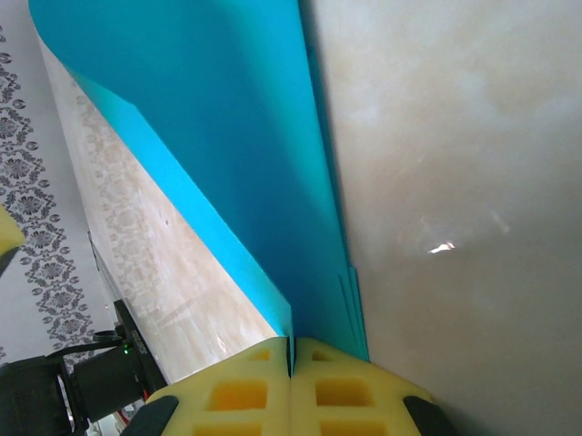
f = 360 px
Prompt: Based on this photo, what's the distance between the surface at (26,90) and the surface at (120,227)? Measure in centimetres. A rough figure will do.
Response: 35 cm

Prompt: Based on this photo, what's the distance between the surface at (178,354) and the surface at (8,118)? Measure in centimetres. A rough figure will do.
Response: 47 cm

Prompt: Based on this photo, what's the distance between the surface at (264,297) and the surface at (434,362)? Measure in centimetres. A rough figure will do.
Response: 5 cm

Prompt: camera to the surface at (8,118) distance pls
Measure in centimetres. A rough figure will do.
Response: 50 cm

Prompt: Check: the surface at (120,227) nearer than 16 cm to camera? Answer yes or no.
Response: no

